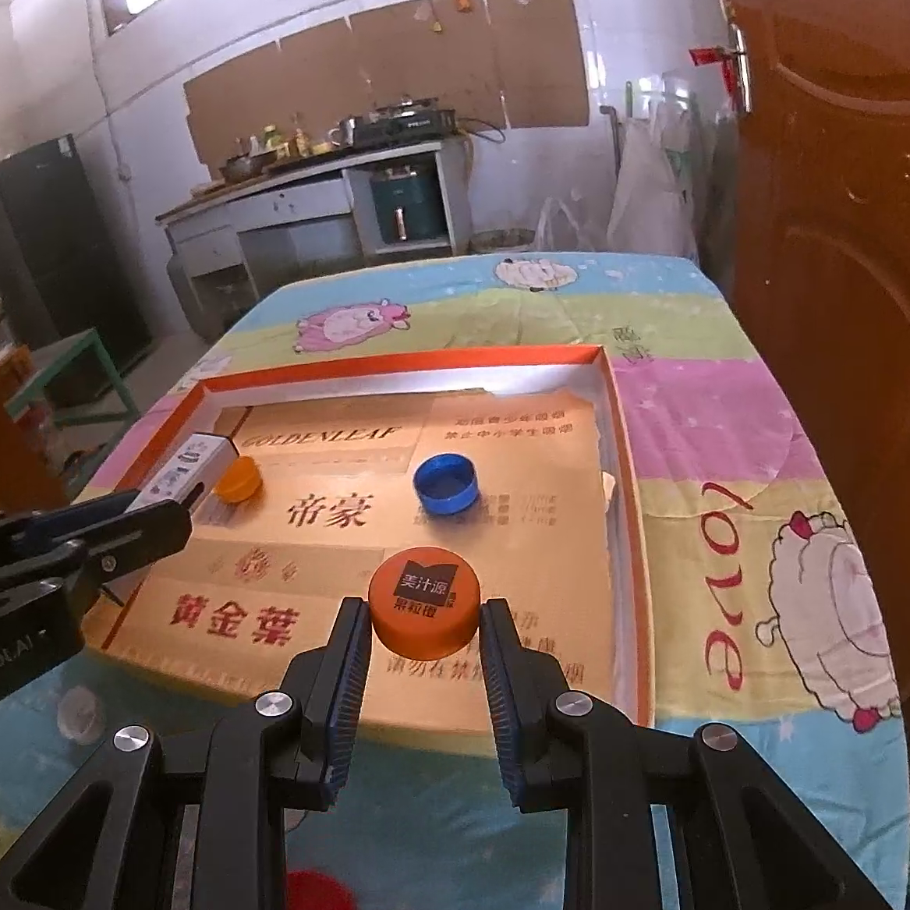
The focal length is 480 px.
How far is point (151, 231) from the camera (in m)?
2.089
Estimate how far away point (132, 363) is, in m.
2.382
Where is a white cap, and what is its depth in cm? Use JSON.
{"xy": [78, 714], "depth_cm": 17.4}
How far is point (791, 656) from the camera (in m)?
0.148
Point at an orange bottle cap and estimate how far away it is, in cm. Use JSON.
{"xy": [425, 609], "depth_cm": 11.8}
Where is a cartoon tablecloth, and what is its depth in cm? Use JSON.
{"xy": [748, 437], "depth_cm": 24.2}
